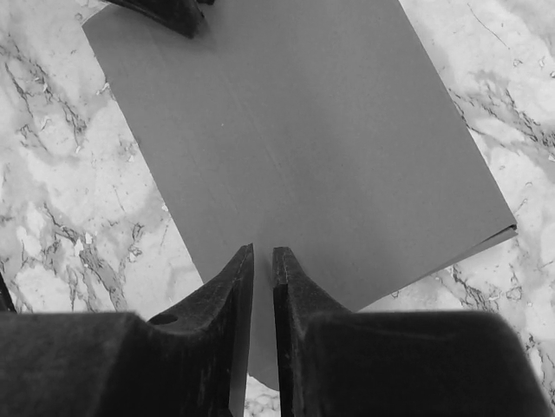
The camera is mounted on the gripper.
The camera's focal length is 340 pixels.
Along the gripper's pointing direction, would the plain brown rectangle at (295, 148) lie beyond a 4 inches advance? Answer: no
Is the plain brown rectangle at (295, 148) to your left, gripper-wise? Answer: no
